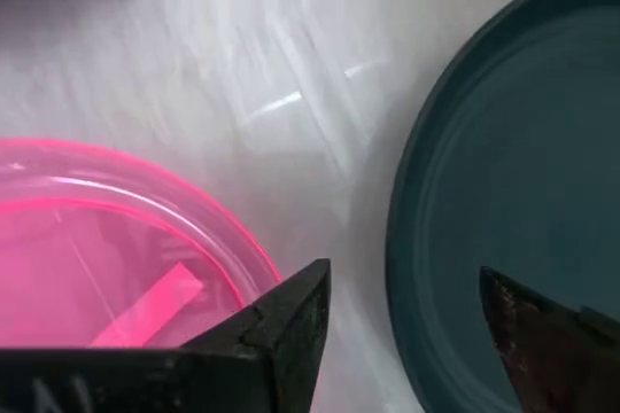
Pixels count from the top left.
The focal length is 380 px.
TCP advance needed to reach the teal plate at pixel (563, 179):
2 in
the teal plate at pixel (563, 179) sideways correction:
Right by 3 in
